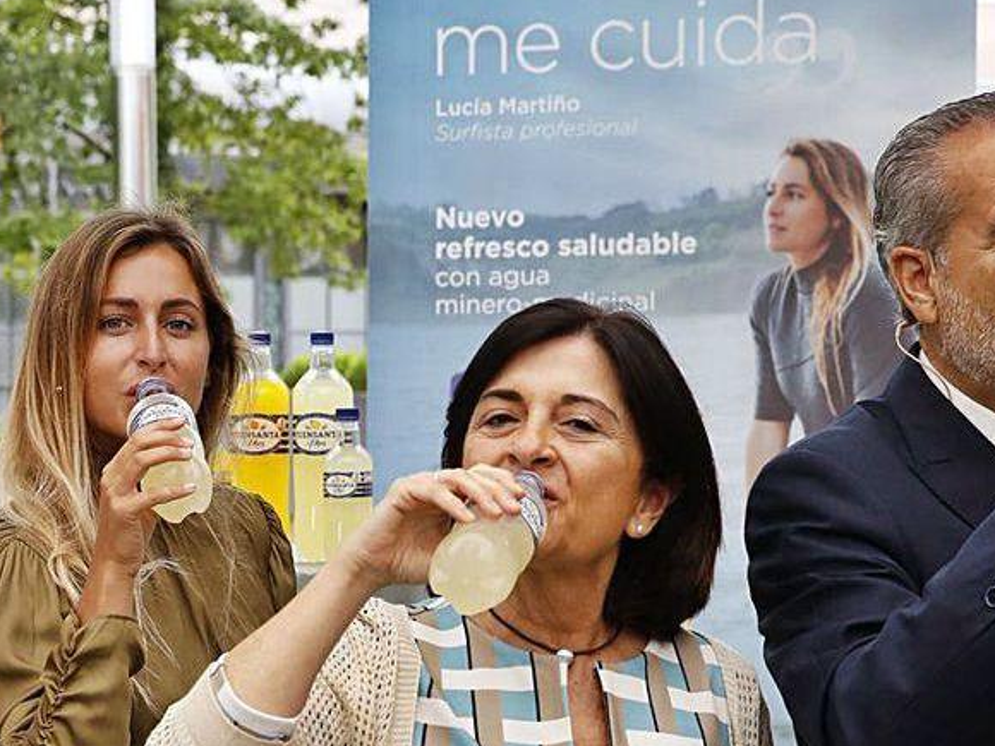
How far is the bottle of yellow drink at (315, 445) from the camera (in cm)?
332.2
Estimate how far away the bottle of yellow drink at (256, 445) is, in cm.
335.4
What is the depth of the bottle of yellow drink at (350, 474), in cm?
322.5
